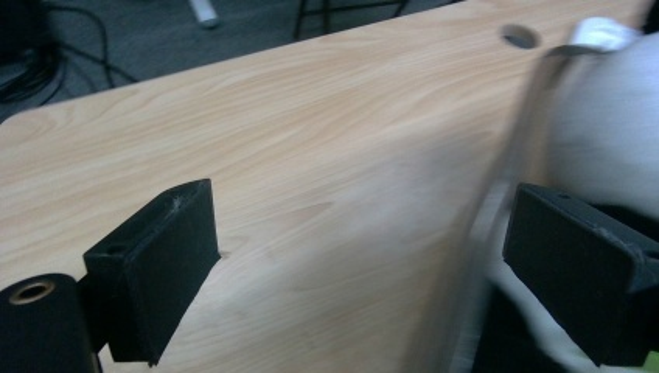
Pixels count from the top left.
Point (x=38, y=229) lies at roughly 9.8 inches from the camera.
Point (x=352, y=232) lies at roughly 10.4 inches from the camera.
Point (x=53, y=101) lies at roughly 44.0 inches from the camera.
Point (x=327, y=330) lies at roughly 9.0 inches from the camera.
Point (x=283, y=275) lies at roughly 9.6 inches from the camera.
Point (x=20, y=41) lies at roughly 44.4 inches from the camera.
